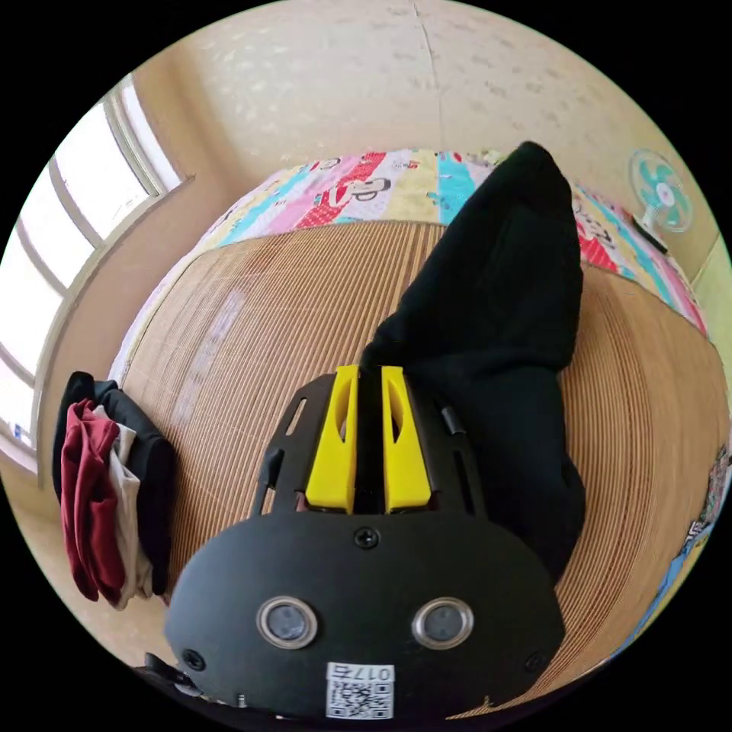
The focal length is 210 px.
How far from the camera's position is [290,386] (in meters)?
0.216
